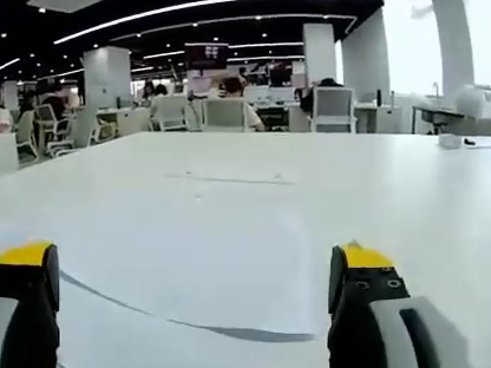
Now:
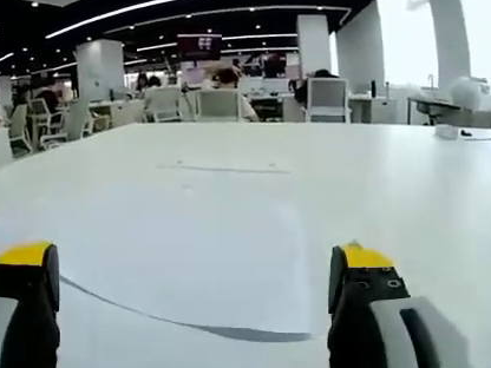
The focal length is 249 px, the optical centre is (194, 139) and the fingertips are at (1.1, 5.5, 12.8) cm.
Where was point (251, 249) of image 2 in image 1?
[257, 255]
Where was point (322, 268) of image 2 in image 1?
[323, 269]
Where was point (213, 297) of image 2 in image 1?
[218, 300]
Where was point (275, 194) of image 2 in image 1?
[280, 203]
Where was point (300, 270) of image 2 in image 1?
[302, 275]
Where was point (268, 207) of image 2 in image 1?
[273, 215]
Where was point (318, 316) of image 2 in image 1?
[319, 317]
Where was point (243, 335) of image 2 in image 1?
[247, 335]
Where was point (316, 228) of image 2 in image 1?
[319, 234]
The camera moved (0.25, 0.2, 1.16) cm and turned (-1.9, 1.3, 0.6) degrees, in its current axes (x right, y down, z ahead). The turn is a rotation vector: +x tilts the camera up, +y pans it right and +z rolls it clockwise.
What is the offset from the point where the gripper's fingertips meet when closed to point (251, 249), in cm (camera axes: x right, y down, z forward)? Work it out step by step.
Same point in image 1: (257, 255)
Lens distortion: too large to triangulate
Depth by eye: about 24.1 cm
Right of the camera: about 6.1 cm
Down from the camera: about 11.7 cm
Offset = (right, down, depth) - fingertips = (6.1, 11.7, 24.1) - (1.1, 5.5, 12.8) = (5.0, 6.2, 11.3) cm
Would closing now pinch that exact spot? no
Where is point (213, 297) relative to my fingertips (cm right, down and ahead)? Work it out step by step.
Same point in image 1: (218, 300)
Lens distortion: too large to triangulate
Depth by eye: about 17.9 cm
Right of the camera: about 1.6 cm
Down from the camera: about 13.4 cm
Offset = (right, down, depth) - fingertips = (1.6, 13.4, 17.9) - (1.1, 5.5, 12.8) = (0.5, 7.9, 5.1) cm
Would closing now pinch that exact spot? no
